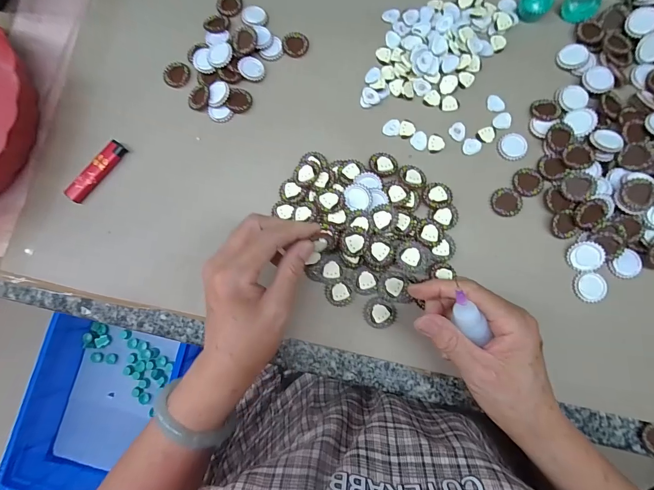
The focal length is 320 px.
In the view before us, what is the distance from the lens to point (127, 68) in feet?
1.261

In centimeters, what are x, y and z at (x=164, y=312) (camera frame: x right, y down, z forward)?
(-16.5, 6.8, 33.1)

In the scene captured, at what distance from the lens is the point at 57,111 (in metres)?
0.369

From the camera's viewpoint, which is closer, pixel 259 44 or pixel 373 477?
pixel 373 477

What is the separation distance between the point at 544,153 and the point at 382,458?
1.031 feet

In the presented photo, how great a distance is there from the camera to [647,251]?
29.5cm

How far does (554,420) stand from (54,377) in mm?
1289

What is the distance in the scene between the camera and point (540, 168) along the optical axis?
321 millimetres

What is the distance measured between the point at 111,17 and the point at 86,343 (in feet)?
3.443

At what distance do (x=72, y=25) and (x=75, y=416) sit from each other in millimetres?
1190

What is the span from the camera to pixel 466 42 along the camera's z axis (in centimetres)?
34.1

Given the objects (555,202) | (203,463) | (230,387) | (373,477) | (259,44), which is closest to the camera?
(373,477)

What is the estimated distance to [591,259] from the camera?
0.300 m

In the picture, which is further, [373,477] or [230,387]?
[230,387]

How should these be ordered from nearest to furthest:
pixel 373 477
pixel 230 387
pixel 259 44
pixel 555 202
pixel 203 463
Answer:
pixel 373 477 < pixel 230 387 < pixel 203 463 < pixel 555 202 < pixel 259 44

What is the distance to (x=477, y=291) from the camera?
237 mm

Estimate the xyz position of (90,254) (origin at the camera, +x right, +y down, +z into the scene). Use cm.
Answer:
(-24.3, 1.0, 33.4)

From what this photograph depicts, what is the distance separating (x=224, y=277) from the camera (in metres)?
0.218

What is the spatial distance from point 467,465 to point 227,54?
42.7 cm

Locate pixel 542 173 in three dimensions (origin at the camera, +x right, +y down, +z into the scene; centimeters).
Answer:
(21.2, -7.1, 32.0)

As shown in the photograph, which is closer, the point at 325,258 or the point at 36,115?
the point at 325,258

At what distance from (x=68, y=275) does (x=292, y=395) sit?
0.262 m

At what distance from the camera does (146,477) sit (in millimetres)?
250
